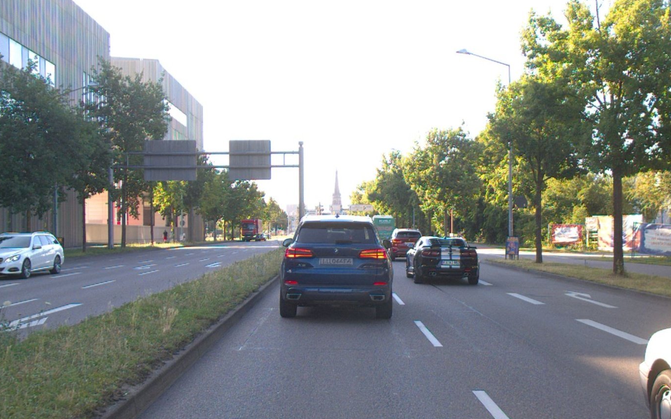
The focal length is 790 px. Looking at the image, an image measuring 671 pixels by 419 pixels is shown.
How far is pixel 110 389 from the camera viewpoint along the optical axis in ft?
21.4

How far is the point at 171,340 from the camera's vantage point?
358 inches

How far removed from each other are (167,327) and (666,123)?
1791 cm

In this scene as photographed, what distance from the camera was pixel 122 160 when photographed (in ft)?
178

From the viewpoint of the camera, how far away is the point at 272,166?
61.8 metres

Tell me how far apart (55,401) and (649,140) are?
20903mm

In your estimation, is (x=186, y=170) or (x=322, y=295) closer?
(x=322, y=295)

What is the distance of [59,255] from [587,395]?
25.7 meters

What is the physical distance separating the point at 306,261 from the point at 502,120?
23.8 m

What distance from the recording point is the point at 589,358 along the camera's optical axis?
31.7 feet

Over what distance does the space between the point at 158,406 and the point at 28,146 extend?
3927cm

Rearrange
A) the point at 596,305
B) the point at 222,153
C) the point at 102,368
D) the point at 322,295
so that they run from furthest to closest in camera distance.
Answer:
1. the point at 222,153
2. the point at 596,305
3. the point at 322,295
4. the point at 102,368

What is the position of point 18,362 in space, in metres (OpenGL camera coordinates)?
(-2.86, -1.32, -7.23)

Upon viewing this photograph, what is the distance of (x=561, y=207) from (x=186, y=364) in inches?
2430

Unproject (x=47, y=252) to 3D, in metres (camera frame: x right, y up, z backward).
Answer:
(-10.29, -1.46, -28.69)

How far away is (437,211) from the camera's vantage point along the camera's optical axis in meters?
65.6

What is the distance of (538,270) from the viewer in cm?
2913

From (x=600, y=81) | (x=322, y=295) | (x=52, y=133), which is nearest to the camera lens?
(x=322, y=295)

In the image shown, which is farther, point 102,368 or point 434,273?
point 434,273

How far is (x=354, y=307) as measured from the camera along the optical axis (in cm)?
1302

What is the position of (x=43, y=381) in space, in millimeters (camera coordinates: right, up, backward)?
(-2349, -1323, -6430)

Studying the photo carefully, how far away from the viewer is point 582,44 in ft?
76.4
